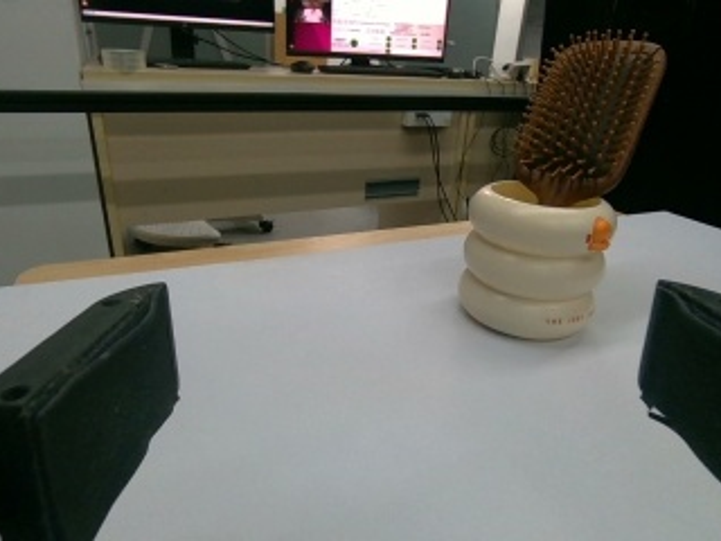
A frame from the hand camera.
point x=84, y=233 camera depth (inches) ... 51.8
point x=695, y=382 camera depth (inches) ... 3.1
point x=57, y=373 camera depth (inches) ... 2.4
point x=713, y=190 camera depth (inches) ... 40.2
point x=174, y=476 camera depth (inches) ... 9.0
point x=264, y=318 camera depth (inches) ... 14.5
